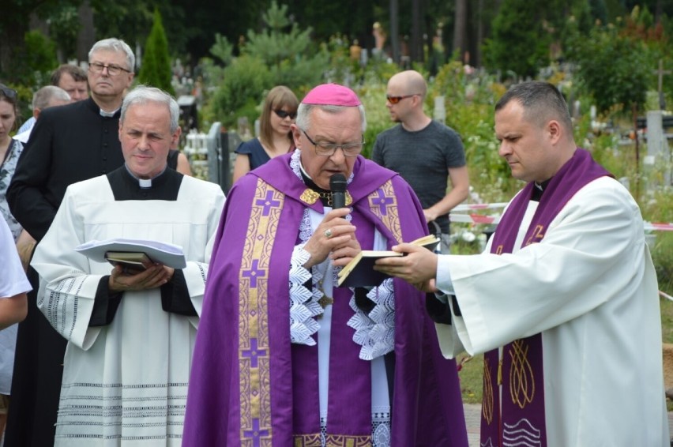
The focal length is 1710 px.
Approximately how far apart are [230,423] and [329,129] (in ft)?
3.85

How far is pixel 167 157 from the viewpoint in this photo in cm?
871

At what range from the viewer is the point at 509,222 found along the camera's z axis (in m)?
6.96

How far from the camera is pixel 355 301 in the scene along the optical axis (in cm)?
644

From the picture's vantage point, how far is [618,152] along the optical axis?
84.4 ft

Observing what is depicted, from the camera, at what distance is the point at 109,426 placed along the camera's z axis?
7.48m

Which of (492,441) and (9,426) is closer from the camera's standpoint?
(492,441)

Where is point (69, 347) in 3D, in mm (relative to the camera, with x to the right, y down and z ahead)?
(-1204, 557, 7716)

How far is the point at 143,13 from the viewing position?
5877 centimetres

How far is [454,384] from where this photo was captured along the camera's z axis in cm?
678

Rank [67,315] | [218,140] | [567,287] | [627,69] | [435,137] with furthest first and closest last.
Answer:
[627,69] → [218,140] → [435,137] → [67,315] → [567,287]

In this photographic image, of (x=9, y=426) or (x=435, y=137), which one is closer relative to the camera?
(x=9, y=426)

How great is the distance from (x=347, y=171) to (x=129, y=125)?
1364mm

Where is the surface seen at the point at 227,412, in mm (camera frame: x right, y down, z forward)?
(-414, 721, 6526)

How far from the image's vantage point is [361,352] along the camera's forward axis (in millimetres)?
6385

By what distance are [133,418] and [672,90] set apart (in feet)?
114

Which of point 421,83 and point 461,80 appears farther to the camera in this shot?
point 461,80

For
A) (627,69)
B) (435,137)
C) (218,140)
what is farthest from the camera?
(627,69)

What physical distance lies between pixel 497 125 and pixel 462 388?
6256mm

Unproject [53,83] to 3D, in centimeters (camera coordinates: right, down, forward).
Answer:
(-234, -116, 1414)

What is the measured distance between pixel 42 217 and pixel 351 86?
3514 centimetres

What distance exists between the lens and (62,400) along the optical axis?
7.65 meters

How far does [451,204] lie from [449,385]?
566cm
